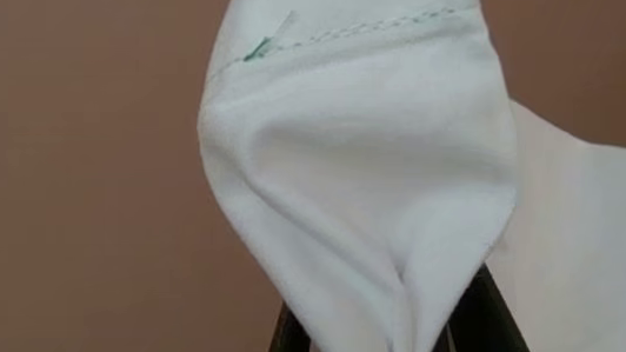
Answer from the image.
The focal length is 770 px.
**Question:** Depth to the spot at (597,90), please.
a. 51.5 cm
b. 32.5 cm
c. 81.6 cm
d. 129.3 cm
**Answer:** d

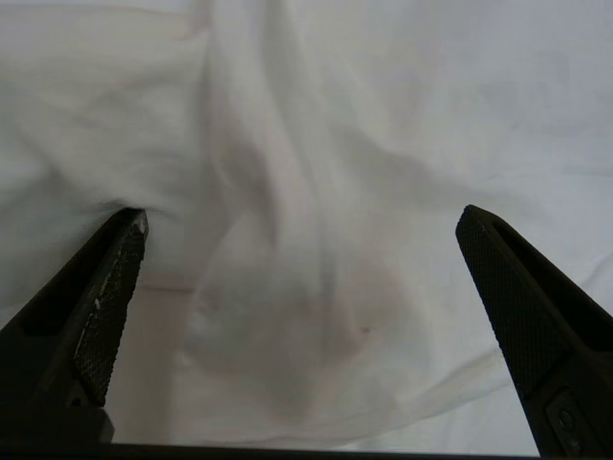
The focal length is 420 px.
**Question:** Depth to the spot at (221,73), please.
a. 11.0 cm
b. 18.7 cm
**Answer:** a

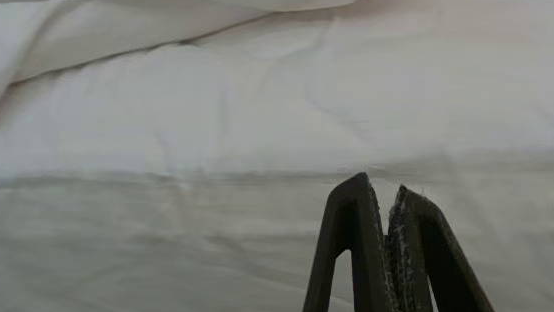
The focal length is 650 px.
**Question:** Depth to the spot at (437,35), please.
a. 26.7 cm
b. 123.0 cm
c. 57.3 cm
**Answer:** c

